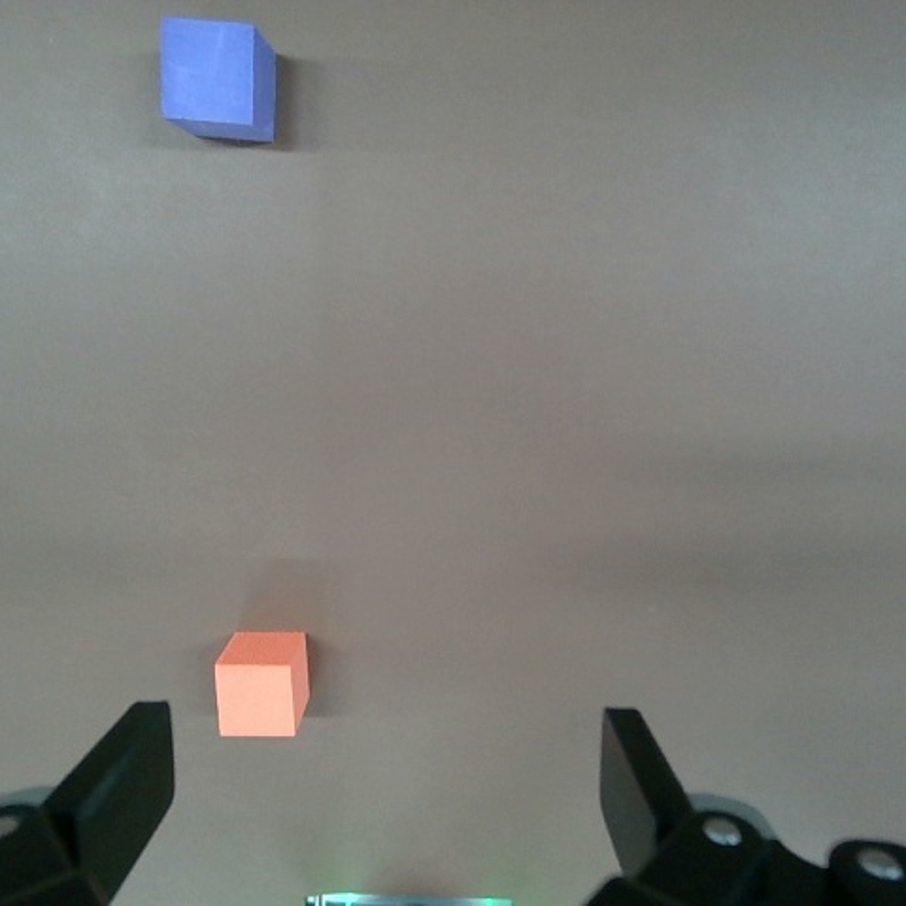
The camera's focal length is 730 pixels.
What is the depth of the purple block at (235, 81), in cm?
50.5
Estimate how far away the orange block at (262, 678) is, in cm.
57.8
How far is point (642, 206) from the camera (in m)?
0.542
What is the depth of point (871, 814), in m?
0.660
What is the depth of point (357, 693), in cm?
63.3
